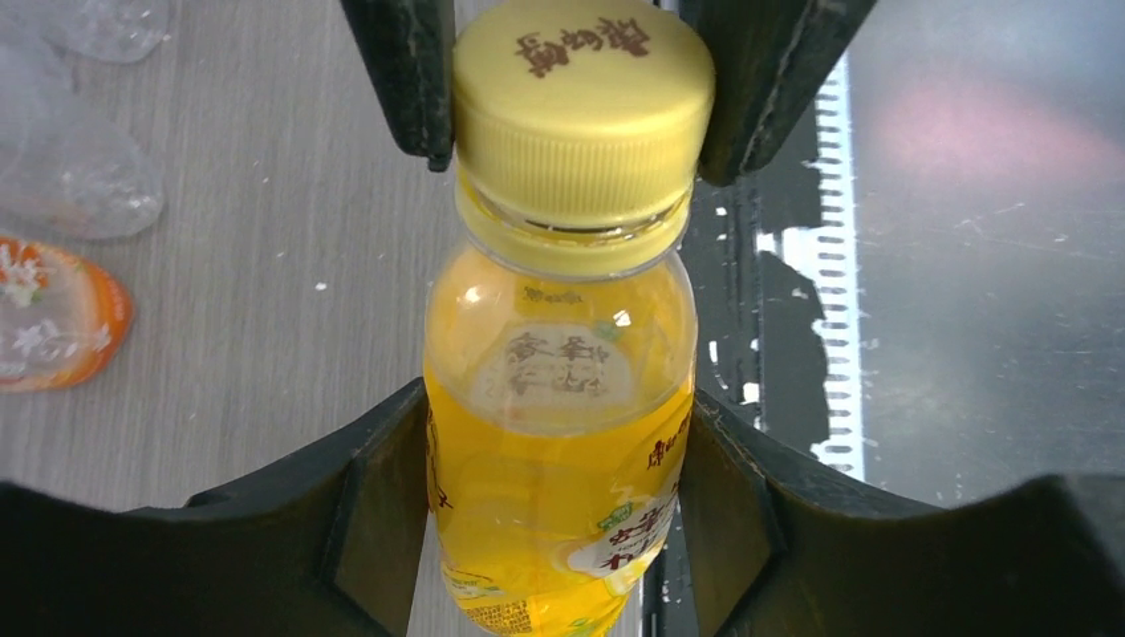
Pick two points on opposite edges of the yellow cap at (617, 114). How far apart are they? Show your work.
Actual size ≈ 2.7 cm
Edge pixels: (455, 114), (709, 114)
Size in pixels = 709 − 455 = 254 px
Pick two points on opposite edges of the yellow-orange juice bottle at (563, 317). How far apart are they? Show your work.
Actual size ≈ 4.6 cm
Edge pixels: (428, 308), (696, 326)
Size in pixels = √((696 − 428)² + (326 − 308)²) = 269 px
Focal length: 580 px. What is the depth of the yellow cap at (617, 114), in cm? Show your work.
Distance = focal length × actual size / size in pixels = 580 × 2.7 / 254 = 6.2 cm
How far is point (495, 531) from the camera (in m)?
0.112
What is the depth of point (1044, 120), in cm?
40.0
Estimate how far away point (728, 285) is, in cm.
35.6
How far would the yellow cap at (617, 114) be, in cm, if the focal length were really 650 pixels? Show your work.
Distance = focal length × actual size / size in pixels = 650 × 2.7 / 254 = 6.9 cm
